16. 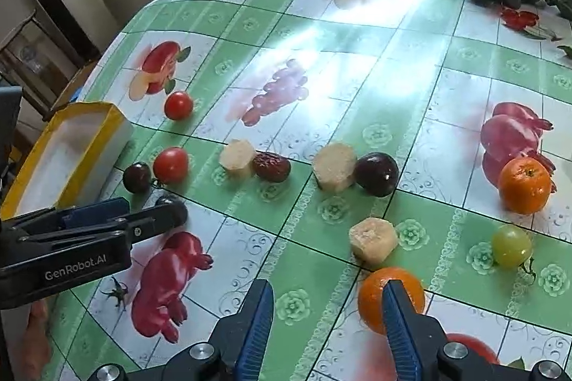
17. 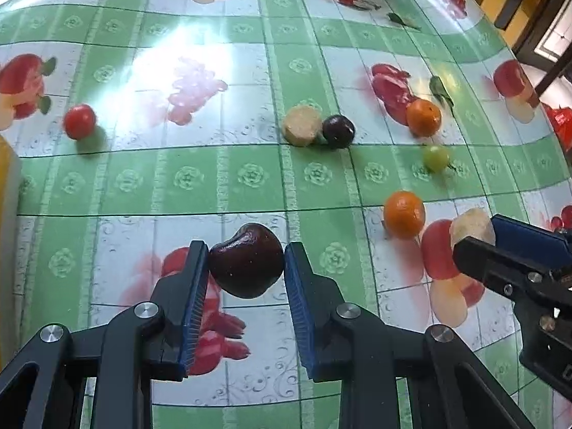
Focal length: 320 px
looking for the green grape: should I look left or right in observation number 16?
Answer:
right
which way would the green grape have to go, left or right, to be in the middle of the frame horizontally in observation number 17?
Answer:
left
